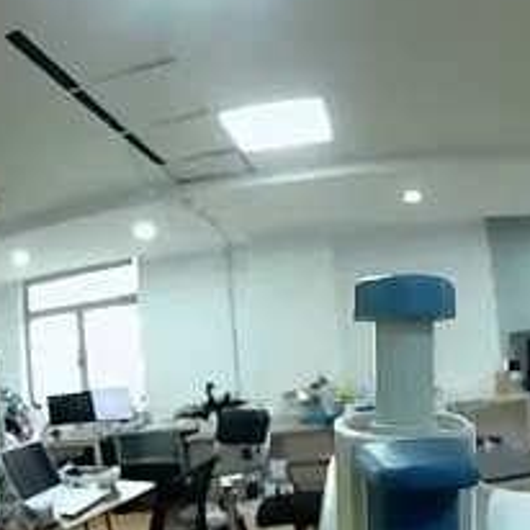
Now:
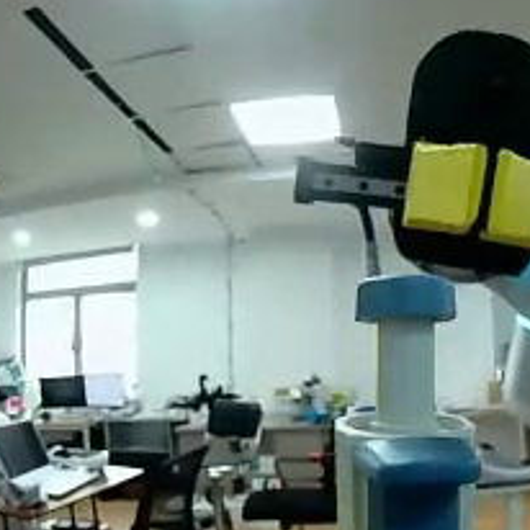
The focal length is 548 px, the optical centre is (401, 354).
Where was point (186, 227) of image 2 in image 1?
[183, 237]
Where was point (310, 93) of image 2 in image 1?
[298, 97]
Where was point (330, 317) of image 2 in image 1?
[333, 317]
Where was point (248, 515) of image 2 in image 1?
[262, 521]
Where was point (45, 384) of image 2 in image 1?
[53, 402]
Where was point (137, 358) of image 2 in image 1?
[143, 370]
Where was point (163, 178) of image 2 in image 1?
[156, 190]
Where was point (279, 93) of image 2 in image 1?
[268, 99]
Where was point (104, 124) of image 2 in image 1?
[94, 141]
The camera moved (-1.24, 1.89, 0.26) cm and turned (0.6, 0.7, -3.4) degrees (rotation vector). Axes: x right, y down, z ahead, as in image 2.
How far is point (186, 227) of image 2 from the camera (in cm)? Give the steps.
Same point in image 1: (183, 237)
Lens distortion: too large to triangulate
Depth ≈ 479.6 cm
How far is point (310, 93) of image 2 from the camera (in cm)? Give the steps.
Same point in image 1: (298, 97)
Lens distortion: too large to triangulate
Depth ≈ 273.9 cm
